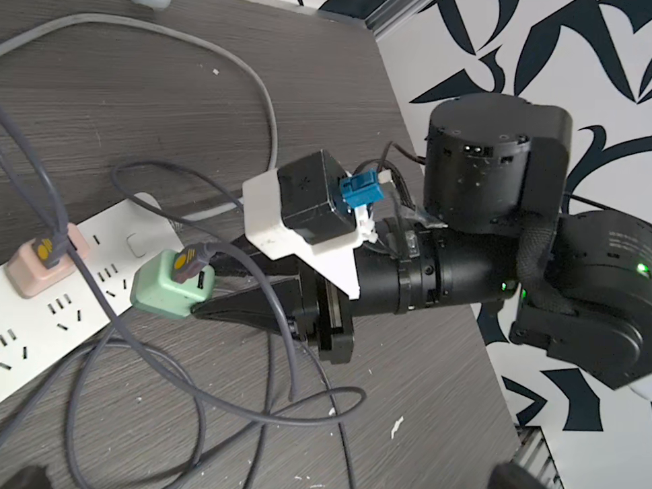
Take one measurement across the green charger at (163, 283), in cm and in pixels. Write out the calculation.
Physical span ≈ 5.0 cm
Opposite edges: (136, 273), (205, 300)
Apparent span = √((205 − 136)² + (300 − 273)²) = 74 px
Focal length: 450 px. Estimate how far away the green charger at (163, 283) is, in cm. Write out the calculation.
Distance from the camera = focal length × physical span ÷ apparent span = 450 × 5.0 ÷ 74 = 30.4 cm
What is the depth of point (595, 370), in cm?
25.2
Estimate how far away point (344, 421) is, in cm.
50.6
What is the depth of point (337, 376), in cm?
52.1
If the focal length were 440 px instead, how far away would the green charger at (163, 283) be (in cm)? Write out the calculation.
Distance from the camera = focal length × physical span ÷ apparent span = 440 × 5.0 ÷ 74 = 29.7 cm
